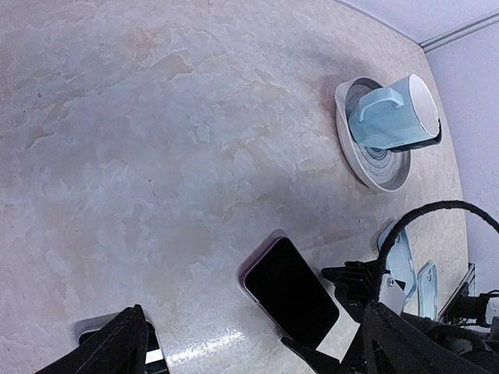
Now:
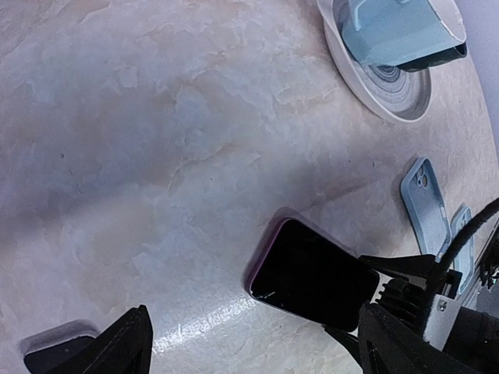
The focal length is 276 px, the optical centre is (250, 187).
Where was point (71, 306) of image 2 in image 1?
[133, 297]
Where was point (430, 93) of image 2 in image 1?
[409, 169]
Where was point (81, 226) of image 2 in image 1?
[156, 235]
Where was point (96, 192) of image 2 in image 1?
[171, 212]
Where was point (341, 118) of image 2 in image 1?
[339, 185]
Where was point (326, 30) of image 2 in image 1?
[337, 117]
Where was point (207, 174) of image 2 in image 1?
[248, 213]
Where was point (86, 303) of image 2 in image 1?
[146, 295]
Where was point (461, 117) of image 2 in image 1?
[435, 189]
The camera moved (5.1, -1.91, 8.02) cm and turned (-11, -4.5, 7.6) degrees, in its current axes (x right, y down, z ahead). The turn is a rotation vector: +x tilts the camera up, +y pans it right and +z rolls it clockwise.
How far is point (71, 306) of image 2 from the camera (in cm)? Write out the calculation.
In image 1: (133, 297)
Lens distortion: too large to triangulate
Depth ≈ 14.9 cm
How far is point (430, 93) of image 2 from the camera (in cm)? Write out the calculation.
In image 1: (409, 169)
Lens distortion: too large to triangulate
Depth ≈ 29.4 cm
